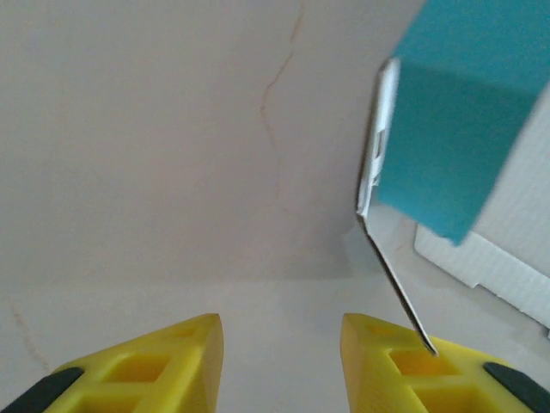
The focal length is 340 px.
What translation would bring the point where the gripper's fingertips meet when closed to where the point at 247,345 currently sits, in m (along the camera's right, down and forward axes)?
(-0.018, 0.045, 0.099)

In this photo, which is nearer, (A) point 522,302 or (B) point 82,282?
(A) point 522,302

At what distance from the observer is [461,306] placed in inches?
6.82

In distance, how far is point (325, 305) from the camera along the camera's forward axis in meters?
0.186

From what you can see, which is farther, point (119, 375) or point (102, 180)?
point (102, 180)

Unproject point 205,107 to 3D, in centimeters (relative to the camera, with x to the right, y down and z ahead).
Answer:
(-4.3, -6.1, 20.9)

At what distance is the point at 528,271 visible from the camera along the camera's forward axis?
0.554 feet

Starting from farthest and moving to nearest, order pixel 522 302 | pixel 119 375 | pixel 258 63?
pixel 258 63 → pixel 522 302 → pixel 119 375

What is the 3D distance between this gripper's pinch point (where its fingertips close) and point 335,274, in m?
0.098

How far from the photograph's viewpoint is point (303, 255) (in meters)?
0.191

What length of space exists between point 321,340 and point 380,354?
12.5 centimetres

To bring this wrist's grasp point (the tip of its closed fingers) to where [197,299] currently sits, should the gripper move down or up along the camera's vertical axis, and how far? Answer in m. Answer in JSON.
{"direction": "down", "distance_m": 0.021}

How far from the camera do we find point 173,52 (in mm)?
216

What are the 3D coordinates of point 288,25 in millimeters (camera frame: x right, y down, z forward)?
(8, -109, 203)

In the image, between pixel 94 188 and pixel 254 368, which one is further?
pixel 94 188

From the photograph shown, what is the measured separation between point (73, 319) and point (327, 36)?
236 millimetres

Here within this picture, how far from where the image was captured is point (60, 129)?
0.228m

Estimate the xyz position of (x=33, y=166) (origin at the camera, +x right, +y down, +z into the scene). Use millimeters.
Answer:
(-166, -27, 229)

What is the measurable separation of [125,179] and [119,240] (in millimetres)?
39

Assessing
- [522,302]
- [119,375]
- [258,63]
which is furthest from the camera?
[258,63]

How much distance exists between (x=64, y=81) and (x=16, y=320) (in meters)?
0.164

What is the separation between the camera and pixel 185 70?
21.4cm

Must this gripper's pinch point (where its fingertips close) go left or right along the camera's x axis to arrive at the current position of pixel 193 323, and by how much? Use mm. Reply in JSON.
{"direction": "left", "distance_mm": 22}

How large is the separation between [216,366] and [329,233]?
0.372 ft

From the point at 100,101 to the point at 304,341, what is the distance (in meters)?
0.200

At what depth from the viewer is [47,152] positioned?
0.749 ft

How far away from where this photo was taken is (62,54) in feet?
0.764
